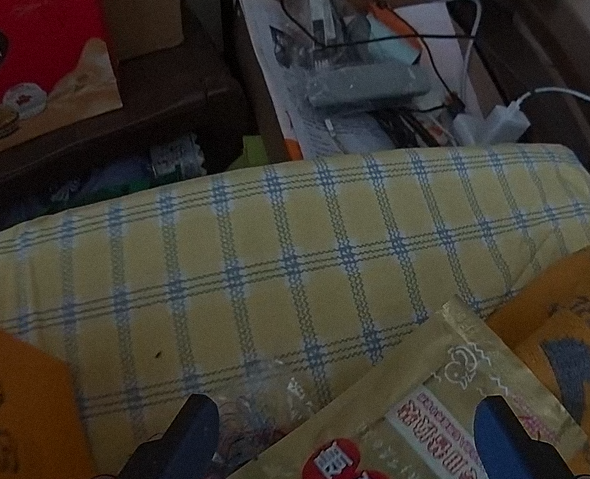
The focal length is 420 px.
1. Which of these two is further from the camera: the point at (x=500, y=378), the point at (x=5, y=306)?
point at (x=5, y=306)
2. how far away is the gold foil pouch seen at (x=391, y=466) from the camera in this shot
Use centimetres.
13.6
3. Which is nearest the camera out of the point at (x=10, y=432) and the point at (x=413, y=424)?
point at (x=10, y=432)
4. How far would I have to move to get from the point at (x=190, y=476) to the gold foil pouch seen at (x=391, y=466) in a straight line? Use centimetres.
8.5
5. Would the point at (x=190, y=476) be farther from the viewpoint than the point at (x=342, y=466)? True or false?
False.
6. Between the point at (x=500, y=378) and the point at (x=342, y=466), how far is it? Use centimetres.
7.3
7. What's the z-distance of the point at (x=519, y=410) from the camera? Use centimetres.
14.0
